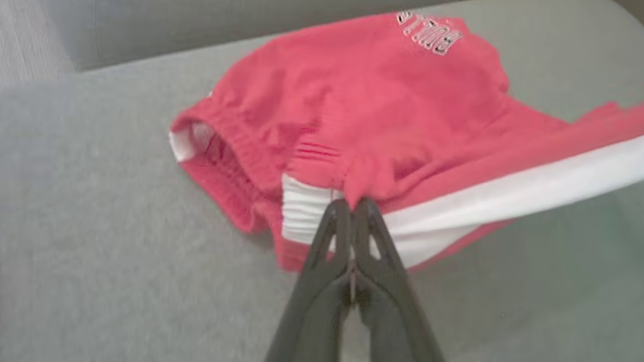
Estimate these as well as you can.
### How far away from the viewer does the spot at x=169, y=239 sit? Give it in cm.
Looking through the camera, the spot at x=169, y=239 is about 21.8cm away.

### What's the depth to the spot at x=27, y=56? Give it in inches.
In camera coordinates, the spot at x=27, y=56 has a depth of 25.3in.

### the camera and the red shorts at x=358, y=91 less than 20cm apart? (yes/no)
No

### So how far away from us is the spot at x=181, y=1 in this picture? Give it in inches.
The spot at x=181, y=1 appears at a camera distance of 15.5in.

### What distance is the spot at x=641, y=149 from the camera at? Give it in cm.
Relative to the camera, the spot at x=641, y=149 sits at a depth of 16.3cm.

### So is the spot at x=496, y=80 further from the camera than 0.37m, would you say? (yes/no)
No

